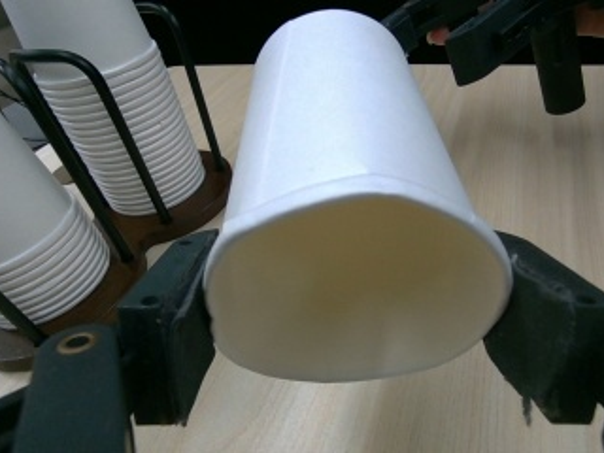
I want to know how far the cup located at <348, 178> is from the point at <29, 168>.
Roughly 8.2 inches
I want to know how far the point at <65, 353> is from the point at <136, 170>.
Roughly 8.2 inches
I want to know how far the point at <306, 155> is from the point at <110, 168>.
Roughly 9.4 inches
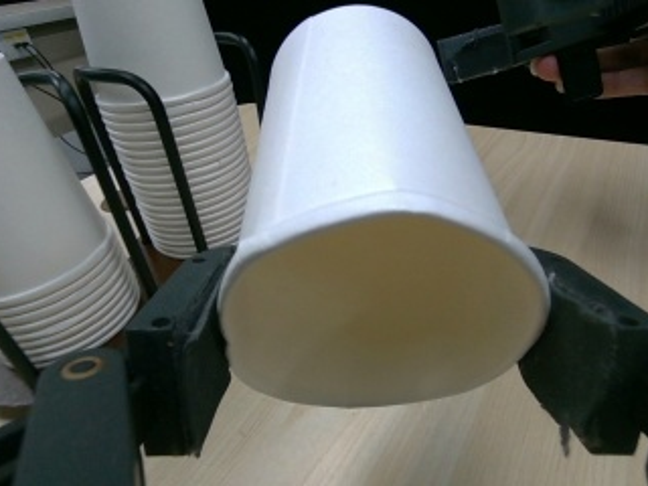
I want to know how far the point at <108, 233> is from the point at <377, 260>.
Roughly 7.9 inches
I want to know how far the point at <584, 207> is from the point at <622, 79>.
Roughly 3.8 inches
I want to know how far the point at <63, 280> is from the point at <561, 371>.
Roughly 8.0 inches
